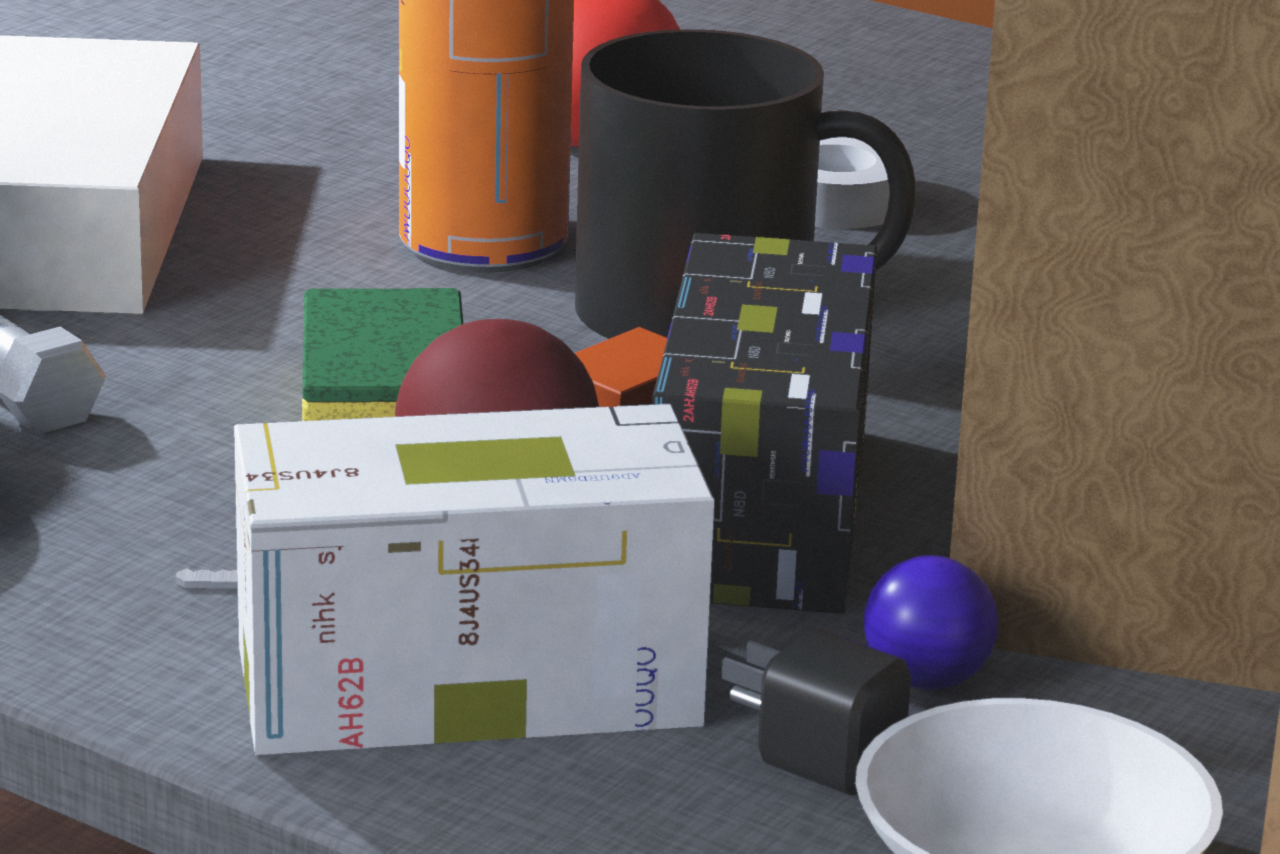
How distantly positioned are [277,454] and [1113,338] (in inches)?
9.61

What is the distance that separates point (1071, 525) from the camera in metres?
0.990

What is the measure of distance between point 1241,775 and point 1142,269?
0.486 feet

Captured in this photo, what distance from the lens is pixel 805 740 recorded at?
0.929 m

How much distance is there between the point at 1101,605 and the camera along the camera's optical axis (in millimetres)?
999

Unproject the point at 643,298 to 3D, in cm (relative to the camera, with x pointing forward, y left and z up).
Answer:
(120.2, -0.1, 4.7)

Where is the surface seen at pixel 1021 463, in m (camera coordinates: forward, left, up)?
(0.986, -0.114, -0.011)

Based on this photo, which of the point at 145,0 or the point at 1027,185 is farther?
the point at 145,0

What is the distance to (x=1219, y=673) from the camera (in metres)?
0.998

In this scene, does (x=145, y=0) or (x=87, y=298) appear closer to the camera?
(x=87, y=298)

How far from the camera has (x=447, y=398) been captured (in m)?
1.042

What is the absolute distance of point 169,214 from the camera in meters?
1.282

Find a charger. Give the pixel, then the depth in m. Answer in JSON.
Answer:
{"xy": [820, 703], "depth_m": 0.921}

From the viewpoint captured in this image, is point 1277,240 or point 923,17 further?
point 923,17

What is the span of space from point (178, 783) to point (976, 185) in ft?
1.821

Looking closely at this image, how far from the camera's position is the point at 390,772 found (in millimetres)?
937

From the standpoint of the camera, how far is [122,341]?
47.31 inches

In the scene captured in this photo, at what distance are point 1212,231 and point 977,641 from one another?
0.138m
